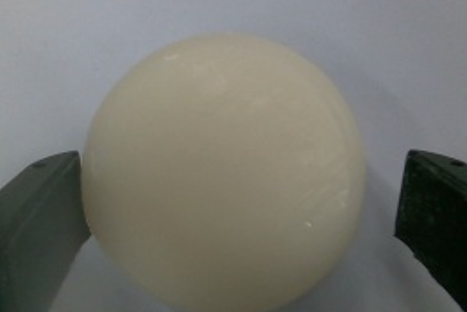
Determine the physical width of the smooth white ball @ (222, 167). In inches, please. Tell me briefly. Just about 2.5 in.
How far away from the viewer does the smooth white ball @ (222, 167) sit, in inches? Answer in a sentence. It's 3.4 in away.
